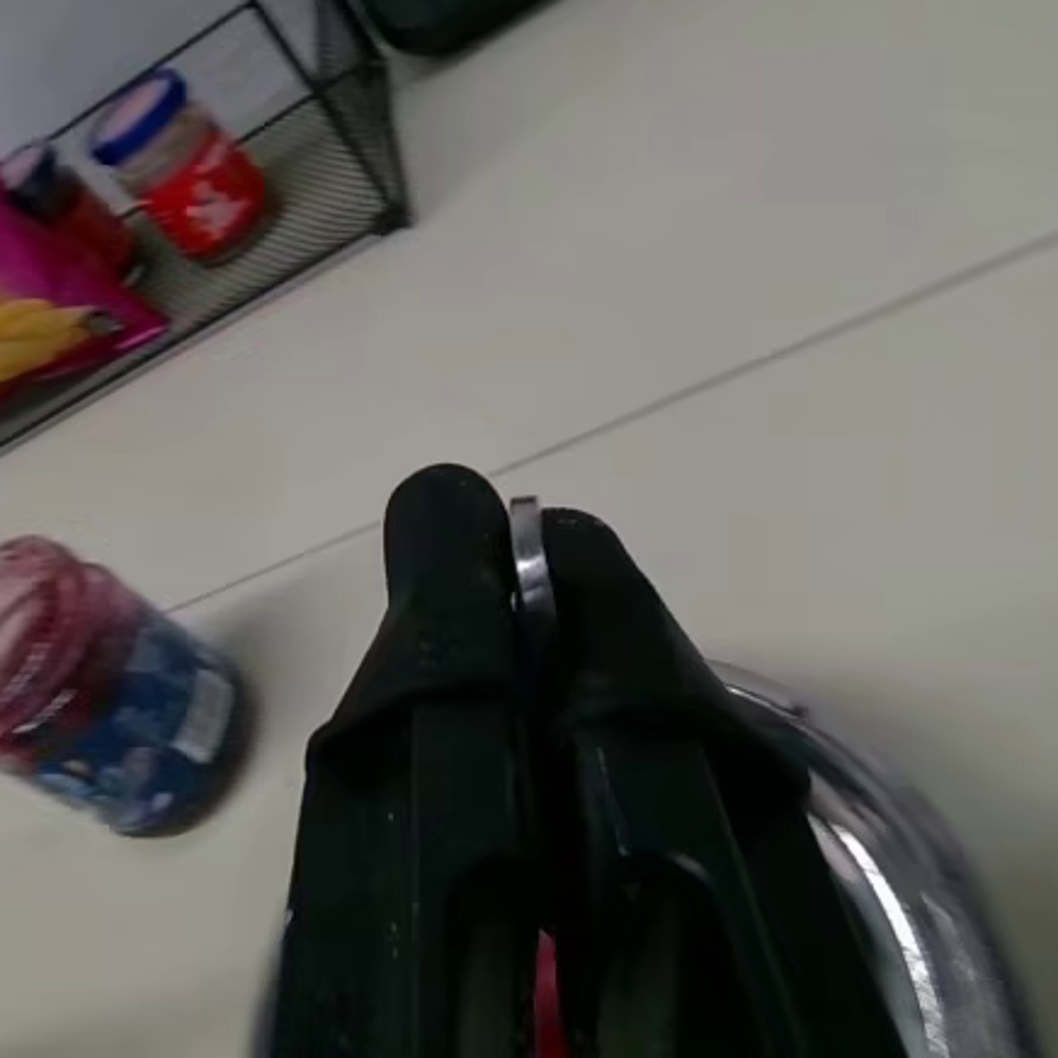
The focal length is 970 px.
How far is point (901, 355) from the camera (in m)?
0.241
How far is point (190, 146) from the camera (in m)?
0.447
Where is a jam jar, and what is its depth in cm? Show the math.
Pixel: (57, 675)
Endpoints: (32, 784), (132, 593)
Span in the image = sqrt((132 - 32)^2 + (784 - 593)^2) = 216 px
Actual span: about 5.5 cm
Depth = focal length * actual span / span in the image = 970 * 5.5 / 216 = 24.7 cm
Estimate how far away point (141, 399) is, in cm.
44.5
